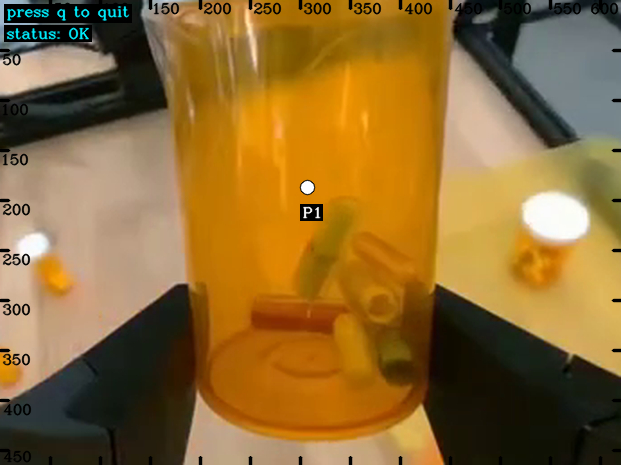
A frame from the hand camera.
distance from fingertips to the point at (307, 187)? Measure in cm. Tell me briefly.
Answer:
roughly 3.7 cm
